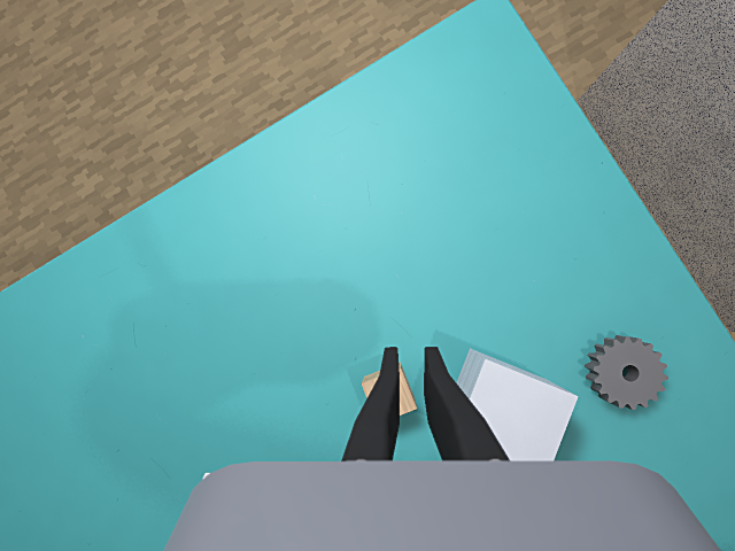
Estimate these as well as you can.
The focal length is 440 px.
> Is the surface at [12, 49] more distant from the camera than 0.5 metres?
1: Yes
2: No
1: Yes
> Find the depth of the block @ [517, 406].
1: 0.120 metres
2: 0.244 metres
3: 0.499 metres
4: 1.018 metres
2: 0.244 metres
> The gear @ [636, 378] — depth?
1: 0.750 metres
2: 0.458 metres
3: 0.171 metres
4: 0.280 metres
4: 0.280 metres
> Quick one: the surface at [318, 408] or the surface at [245, 520], which is farther out from the camera?
1: the surface at [318, 408]
2: the surface at [245, 520]
1: the surface at [318, 408]
> What's the distance to the surface at [595, 289] from the camera position?
1: 0.297 metres
2: 0.190 metres
1: 0.297 metres
> Next, the distance between the block @ [517, 406] and the gear @ [636, 378].
1: 0.061 metres
2: 0.039 metres
3: 0.148 metres
4: 0.095 metres
4: 0.095 metres
